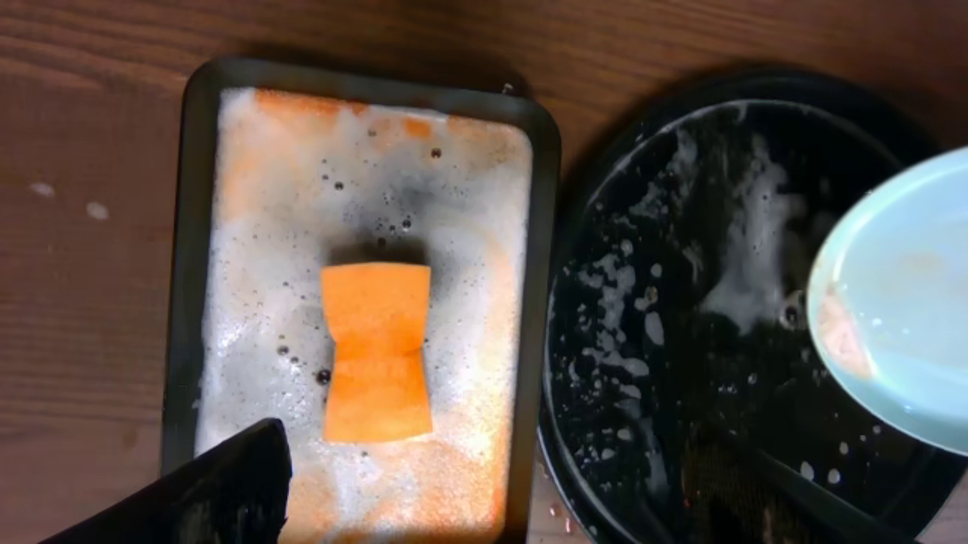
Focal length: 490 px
I need to center on the rectangular foamy metal pan at (348, 168). Shift left or right?
left
How far ahead of the fingertips is the rectangular foamy metal pan at (348, 168), measured along the gripper's pointing direction?
20.0 cm
